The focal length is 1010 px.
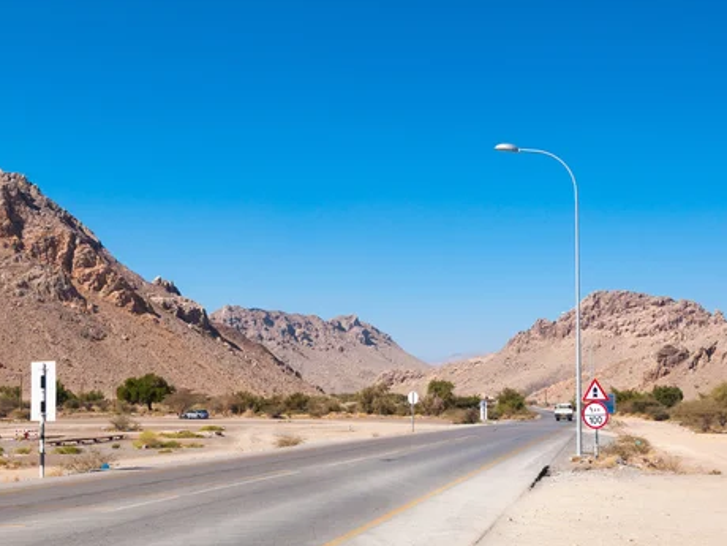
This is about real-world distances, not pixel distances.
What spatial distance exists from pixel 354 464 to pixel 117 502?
12.1 m

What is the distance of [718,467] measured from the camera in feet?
104

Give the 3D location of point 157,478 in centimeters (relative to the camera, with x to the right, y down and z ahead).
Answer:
(-497, 495, 2404)

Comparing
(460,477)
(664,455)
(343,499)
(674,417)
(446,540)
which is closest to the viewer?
(446,540)

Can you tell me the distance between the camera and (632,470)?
1003 inches

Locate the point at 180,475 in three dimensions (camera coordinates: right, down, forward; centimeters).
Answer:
(-460, 510, 2515)

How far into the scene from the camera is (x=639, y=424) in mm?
76595

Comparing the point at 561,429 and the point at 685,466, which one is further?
the point at 561,429

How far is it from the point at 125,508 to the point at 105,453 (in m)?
23.8

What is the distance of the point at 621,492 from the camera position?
65.4 feet

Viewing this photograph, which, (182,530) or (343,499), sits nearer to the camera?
(182,530)

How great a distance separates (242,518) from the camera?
15455 millimetres

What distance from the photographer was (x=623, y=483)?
72.4 ft

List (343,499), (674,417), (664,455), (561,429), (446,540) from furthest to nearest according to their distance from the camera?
1. (674,417)
2. (561,429)
3. (664,455)
4. (343,499)
5. (446,540)

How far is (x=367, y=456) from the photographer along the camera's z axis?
109 feet

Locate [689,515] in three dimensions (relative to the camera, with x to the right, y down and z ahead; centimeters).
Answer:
(517, 383, 1614)

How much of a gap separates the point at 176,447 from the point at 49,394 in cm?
1976

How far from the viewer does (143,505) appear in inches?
679

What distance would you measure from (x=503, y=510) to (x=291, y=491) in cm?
526

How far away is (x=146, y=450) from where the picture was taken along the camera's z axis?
1661 inches

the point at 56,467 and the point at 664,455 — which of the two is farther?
the point at 664,455

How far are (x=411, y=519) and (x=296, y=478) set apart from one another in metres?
8.76

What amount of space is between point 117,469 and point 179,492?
8872 mm
